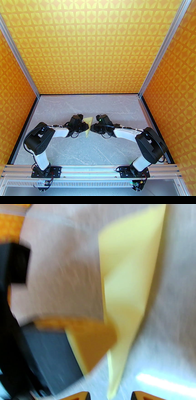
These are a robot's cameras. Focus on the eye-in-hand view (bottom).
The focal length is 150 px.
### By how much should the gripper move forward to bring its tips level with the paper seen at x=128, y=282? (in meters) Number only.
0.082

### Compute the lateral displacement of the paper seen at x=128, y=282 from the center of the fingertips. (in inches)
right: 0.7

